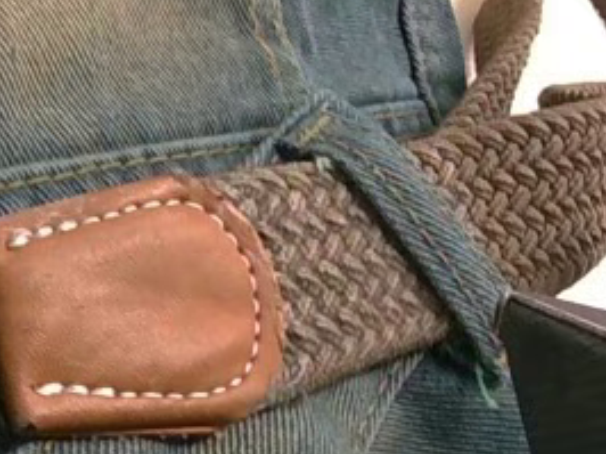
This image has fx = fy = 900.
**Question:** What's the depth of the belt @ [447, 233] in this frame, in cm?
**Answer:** 15.2 cm

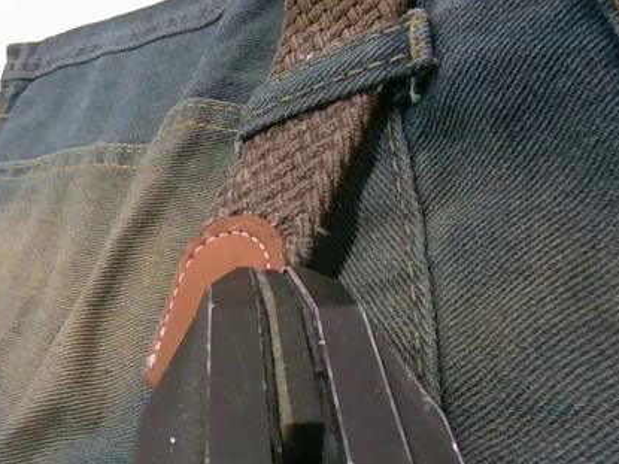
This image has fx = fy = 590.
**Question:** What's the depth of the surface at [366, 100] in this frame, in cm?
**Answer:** 11.4 cm

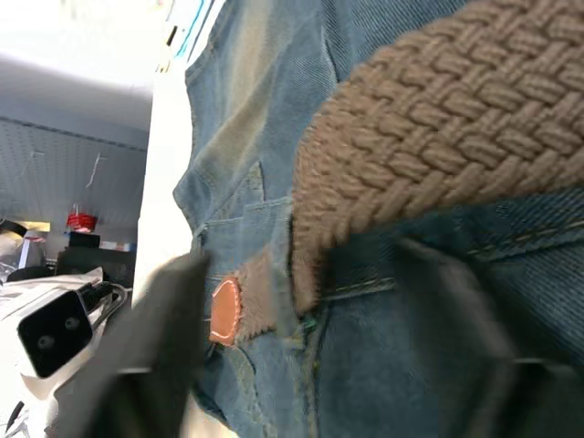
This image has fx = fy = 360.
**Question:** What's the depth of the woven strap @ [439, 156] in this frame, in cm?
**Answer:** 6.8 cm

